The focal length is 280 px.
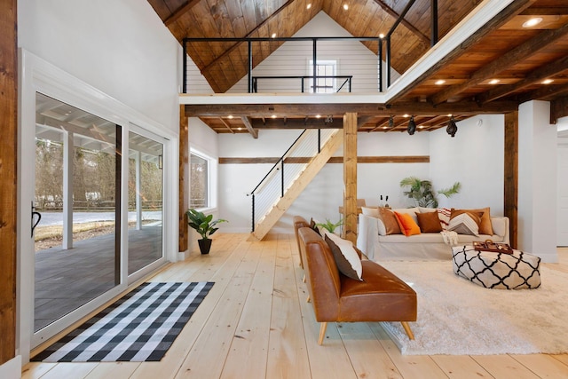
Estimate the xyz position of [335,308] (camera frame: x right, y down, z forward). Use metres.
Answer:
(0.39, 0.90, 2.15)

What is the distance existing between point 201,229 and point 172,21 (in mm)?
3401

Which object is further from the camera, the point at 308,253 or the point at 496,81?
the point at 496,81

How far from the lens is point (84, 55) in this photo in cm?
257

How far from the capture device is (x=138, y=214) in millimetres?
3854

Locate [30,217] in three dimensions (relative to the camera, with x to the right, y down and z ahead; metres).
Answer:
(-1.81, 0.20, 2.03)

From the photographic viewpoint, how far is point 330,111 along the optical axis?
5.12 metres

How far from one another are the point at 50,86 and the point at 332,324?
3082 mm

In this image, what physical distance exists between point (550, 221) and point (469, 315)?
3503mm

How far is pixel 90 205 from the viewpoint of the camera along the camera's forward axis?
2842 mm

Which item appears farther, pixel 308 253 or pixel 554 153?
pixel 554 153

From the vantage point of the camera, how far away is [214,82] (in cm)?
676

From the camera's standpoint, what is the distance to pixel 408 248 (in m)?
4.71

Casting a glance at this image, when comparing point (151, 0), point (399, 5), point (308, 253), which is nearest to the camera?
point (308, 253)

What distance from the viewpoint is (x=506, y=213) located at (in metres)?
5.14

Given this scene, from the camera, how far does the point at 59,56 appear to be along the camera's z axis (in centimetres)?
229

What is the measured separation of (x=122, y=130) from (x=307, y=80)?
18.3 feet

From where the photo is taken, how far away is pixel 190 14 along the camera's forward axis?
4613 mm

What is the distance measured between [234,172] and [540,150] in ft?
21.5

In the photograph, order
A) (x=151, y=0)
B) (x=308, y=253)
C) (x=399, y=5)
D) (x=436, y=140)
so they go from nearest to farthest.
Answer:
(x=308, y=253)
(x=151, y=0)
(x=399, y=5)
(x=436, y=140)

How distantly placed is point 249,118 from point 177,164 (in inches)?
86.2

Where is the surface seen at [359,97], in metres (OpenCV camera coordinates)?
(1.34, -1.62, 5.00)

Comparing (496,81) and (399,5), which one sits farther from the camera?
(399,5)
